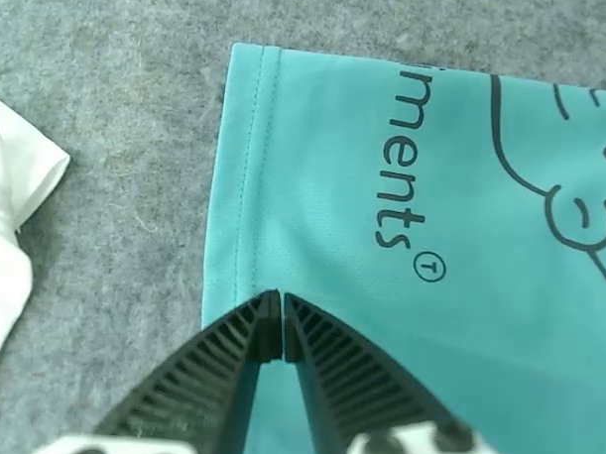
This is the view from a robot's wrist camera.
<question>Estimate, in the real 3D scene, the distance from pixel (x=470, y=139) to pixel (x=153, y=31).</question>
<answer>around 12.9 cm</answer>
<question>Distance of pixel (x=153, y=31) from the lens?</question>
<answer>around 17.9 cm</answer>
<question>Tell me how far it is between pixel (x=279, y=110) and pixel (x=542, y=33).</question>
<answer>around 11.5 cm</answer>
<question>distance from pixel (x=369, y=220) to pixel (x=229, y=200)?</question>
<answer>around 4.9 cm</answer>
